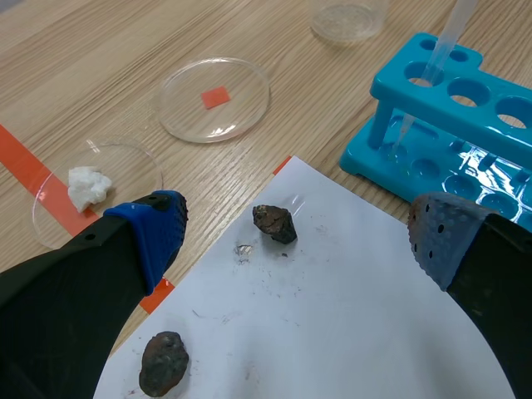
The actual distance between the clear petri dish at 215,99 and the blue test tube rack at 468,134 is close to 186 mm.
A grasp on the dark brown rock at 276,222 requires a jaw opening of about 22 mm.
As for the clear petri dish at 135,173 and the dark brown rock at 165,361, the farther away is the clear petri dish.
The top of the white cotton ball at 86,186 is 15 mm above the table.
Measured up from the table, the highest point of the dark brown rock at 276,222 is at 22 mm.
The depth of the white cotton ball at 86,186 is 214 mm.
